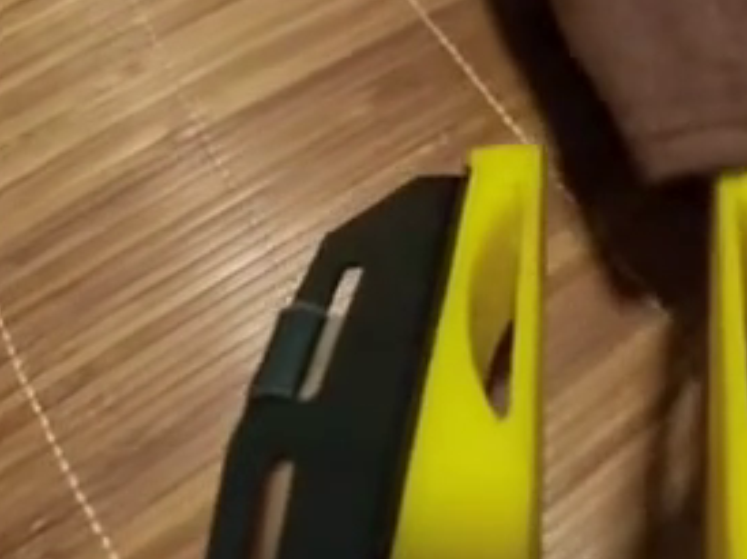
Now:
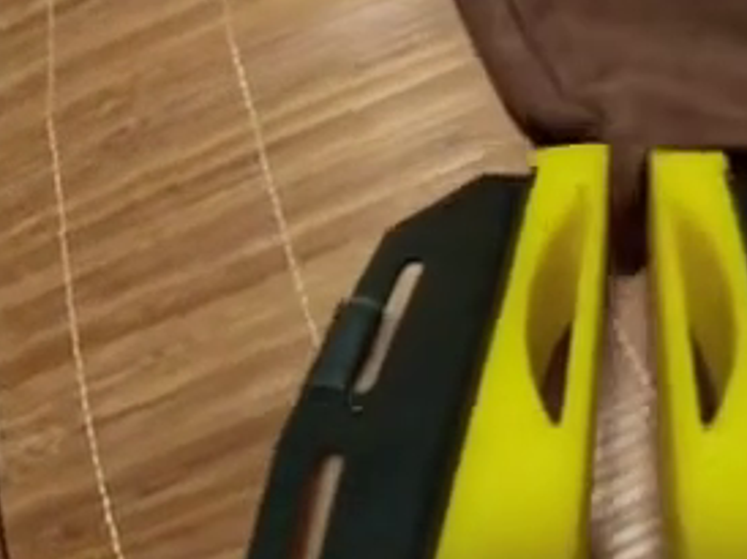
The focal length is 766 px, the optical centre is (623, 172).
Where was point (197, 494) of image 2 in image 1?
[75, 248]
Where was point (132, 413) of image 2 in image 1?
[1, 191]
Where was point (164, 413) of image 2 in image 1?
[35, 183]
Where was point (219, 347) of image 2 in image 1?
[85, 116]
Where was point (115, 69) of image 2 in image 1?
out of view
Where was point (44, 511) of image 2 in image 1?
out of view
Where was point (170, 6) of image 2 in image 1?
out of view
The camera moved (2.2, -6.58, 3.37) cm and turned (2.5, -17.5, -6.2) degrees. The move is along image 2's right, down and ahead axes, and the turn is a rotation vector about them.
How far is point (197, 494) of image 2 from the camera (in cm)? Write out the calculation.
Same point in image 1: (75, 248)
Lens distortion: too large to triangulate
Depth ≈ 16.5 cm
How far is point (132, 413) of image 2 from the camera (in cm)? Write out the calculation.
Same point in image 1: (1, 191)
Lens distortion: too large to triangulate
Depth ≈ 17.4 cm
